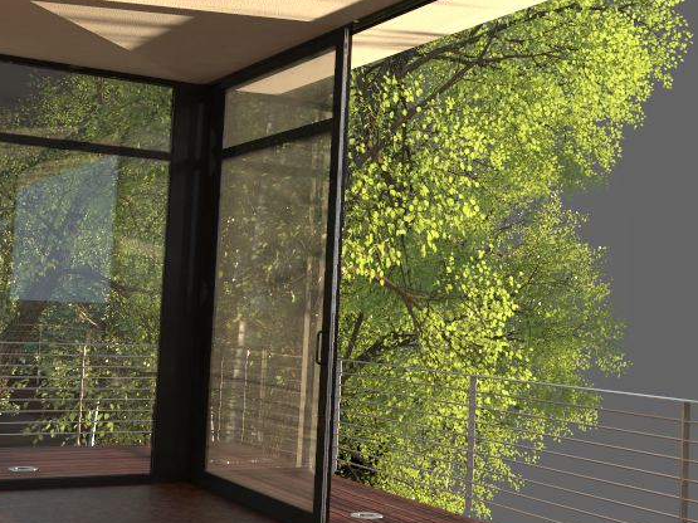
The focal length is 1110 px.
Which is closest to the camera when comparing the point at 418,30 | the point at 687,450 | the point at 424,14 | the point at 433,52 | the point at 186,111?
the point at 687,450

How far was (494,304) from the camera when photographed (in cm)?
1125

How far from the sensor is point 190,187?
7073 millimetres

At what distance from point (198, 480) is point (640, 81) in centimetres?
887

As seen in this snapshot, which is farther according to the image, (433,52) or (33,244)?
(433,52)

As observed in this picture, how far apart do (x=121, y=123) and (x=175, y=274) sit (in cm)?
98

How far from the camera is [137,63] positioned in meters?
6.30

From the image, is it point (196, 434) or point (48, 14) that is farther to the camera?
point (196, 434)

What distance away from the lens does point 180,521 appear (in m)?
5.75

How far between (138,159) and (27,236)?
0.81m

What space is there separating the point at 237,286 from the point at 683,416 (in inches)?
110

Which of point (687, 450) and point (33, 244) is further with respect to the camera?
point (33, 244)

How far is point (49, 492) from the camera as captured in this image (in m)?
6.52

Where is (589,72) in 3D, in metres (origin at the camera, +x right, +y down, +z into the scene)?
(2.43, -1.92, 11.07)

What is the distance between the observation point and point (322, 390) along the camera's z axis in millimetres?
5424

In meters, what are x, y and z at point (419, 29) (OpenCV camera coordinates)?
(0.37, -1.22, 5.80)

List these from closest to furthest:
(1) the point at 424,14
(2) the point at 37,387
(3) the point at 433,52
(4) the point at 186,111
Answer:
(1) the point at 424,14
(2) the point at 37,387
(4) the point at 186,111
(3) the point at 433,52

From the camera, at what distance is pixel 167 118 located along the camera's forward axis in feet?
23.0

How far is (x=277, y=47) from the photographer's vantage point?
596 cm

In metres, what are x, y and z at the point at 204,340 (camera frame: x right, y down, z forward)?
(-0.89, 0.48, 6.99)

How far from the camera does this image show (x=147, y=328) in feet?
22.8

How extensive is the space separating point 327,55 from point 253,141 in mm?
959

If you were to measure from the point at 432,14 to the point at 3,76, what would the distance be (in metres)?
2.67
